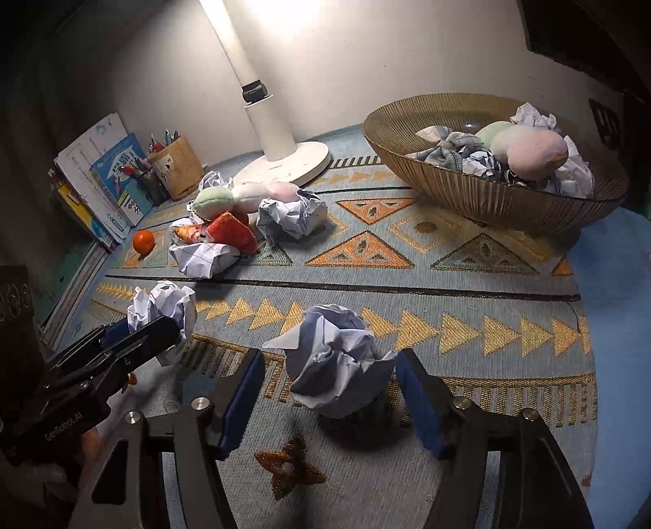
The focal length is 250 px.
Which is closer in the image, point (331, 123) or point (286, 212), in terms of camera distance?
point (286, 212)

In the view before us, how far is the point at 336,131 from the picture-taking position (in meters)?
0.355

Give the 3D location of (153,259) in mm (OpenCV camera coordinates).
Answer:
(-272, -45, 319)

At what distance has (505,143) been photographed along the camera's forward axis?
136 millimetres

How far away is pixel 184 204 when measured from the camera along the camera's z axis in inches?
16.36

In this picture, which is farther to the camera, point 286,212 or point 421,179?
point 286,212

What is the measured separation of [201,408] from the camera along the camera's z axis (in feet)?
0.227

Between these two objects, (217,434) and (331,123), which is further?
(331,123)

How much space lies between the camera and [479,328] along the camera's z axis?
0.436 feet

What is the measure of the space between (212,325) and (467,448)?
7.89 inches

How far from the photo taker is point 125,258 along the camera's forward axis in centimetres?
37.5

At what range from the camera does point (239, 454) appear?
0.410 feet

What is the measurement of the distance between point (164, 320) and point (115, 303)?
0.287 m

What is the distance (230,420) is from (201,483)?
2.9 centimetres

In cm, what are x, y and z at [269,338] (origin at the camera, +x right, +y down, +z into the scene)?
(-4.3, 3.6, 17.4)

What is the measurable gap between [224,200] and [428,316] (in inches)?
7.57

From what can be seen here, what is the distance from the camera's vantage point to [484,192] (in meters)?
0.112

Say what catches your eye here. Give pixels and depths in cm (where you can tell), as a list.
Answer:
- patterned mat [468, 293]: 14.9 cm
- counter [618, 259]
- ribbed bowl [480, 191]: 11.3 cm
- orange [143, 241]: 31.9 cm
